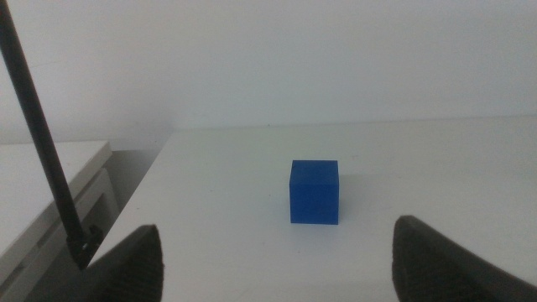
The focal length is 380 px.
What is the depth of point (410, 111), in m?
0.632
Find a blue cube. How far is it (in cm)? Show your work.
Position in the image: (315, 192)
Opposite edges: (314, 160), (314, 223)
Apparent size = 223 - 160 = 63 px
True size ~ 6.9 cm
Depth = focal length * true size / apparent size = 380 * 6.9 / 63 = 41.6 cm
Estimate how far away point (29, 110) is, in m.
0.397
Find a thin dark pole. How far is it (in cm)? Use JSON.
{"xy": [46, 143], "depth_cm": 41.6}
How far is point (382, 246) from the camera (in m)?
0.373
